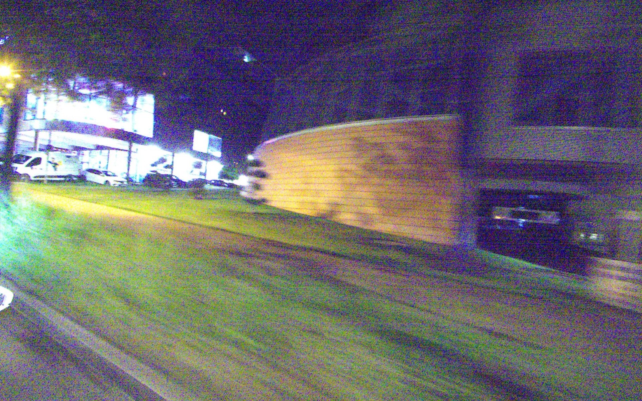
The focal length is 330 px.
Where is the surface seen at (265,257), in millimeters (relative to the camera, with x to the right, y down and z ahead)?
(-1267, 1042, 7413)

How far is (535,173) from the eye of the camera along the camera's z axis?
22374mm

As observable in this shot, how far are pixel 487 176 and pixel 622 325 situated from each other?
71.3 feet

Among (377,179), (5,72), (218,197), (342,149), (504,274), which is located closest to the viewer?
(504,274)

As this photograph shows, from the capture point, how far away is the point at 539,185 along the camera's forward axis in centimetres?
2554

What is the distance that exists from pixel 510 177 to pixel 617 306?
69.8 ft

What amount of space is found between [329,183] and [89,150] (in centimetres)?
4578

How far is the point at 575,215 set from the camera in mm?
30668

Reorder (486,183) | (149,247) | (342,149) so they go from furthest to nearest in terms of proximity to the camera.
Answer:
(486,183) > (342,149) > (149,247)

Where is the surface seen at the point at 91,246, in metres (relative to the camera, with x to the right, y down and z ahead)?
(-4.24, 0.65, 6.05)

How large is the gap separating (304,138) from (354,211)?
5679mm

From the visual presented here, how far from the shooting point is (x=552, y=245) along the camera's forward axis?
1263 inches

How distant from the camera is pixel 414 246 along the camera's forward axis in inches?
408

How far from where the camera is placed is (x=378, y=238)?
1146cm

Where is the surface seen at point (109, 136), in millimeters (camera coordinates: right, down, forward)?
(-22681, -7476, 35137)

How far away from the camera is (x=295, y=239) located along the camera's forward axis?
10.5m

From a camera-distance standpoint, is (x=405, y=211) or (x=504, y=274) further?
(x=405, y=211)

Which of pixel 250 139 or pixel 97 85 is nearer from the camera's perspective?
pixel 97 85

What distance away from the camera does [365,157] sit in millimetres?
14455

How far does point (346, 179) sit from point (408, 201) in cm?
307

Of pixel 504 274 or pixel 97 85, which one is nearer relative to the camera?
pixel 504 274

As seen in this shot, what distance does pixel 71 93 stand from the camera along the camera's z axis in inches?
410

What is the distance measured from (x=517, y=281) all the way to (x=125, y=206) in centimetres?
1523
